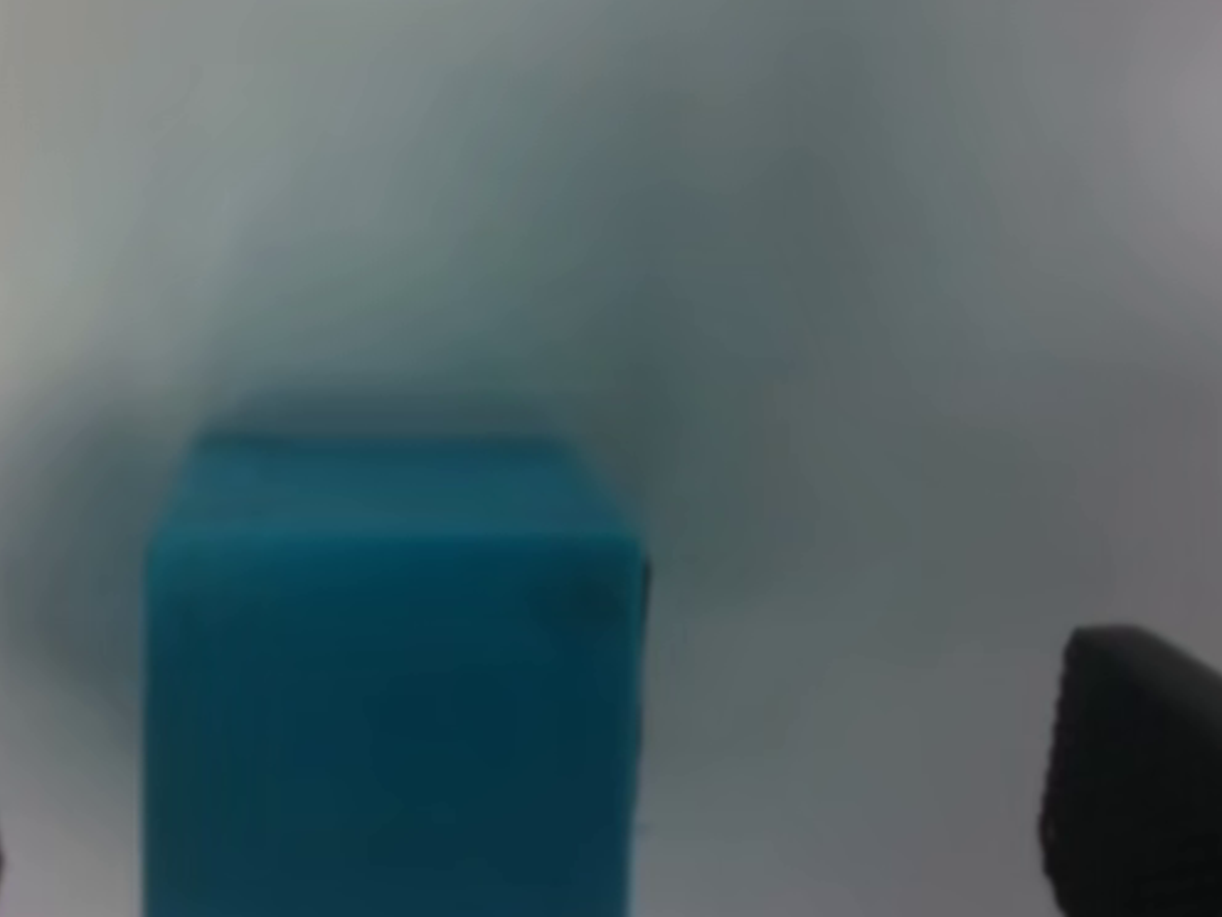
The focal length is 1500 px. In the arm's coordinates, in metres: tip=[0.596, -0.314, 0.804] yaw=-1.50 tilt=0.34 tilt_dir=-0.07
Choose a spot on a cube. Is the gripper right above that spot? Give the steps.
Cube: at (388, 698)
Going straight down, the gripper lands at: (484, 715)
Offset right in the image: about -0.008 m
Offset up in the image: about 0.003 m
Image right, in the arm's axes = (cos(yaw), sin(yaw)) = (cos(-1.50), sin(-1.50)) = (0.071, -0.997)
Image up, in the arm's axes = (-sin(yaw), cos(yaw)) = (0.997, 0.071)
Move = offset right * image right + offset up * image up = -0.008 * (0.071, -0.997) + 0.003 * (0.997, 0.071) = (0.002, 0.008) m
Goal = tip + move = (0.596, -0.314) + (0.002, 0.008) = (0.598, -0.306) m
Distance to move = sqrt(0.002^2 + 0.008^2) = 0.008 m
Lined up (within 0.02 m)? 0.008 < 0.02, so yes
